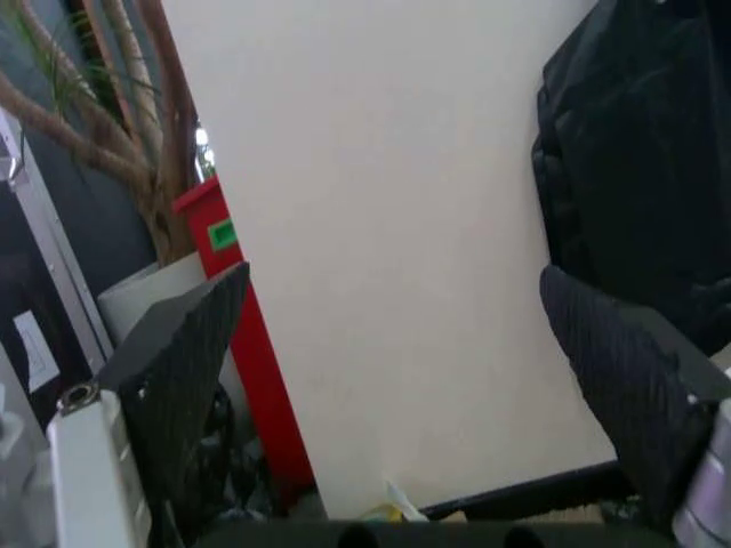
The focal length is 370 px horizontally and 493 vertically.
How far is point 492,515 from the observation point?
633mm

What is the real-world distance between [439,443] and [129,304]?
0.711 m

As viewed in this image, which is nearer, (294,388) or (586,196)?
(586,196)

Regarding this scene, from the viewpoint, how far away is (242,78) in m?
0.534

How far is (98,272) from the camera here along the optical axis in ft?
3.440

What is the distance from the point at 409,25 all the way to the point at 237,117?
0.876 ft

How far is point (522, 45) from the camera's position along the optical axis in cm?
48.2

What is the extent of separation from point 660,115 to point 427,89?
0.276m

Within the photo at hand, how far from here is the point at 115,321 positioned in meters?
0.851

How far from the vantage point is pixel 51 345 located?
71.6cm

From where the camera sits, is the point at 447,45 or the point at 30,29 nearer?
the point at 447,45

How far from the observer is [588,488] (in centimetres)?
60.7

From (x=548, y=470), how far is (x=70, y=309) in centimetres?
94.8

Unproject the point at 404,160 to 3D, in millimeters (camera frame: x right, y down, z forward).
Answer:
(58, -127, 533)

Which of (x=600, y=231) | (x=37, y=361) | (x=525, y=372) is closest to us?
(x=600, y=231)

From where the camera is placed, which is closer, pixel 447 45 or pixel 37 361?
pixel 447 45

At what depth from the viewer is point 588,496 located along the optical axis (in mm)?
608

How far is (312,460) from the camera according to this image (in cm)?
66.6

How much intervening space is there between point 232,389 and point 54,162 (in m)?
0.682

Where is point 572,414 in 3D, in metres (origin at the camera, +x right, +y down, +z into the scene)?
(0.333, 0.164, 0.587)

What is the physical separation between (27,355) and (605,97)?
98.2 cm

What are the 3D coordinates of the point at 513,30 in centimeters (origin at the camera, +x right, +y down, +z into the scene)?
(19.5, -24.3, 48.0)

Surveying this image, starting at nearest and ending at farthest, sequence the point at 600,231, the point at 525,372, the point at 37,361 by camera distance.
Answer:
the point at 600,231 < the point at 525,372 < the point at 37,361
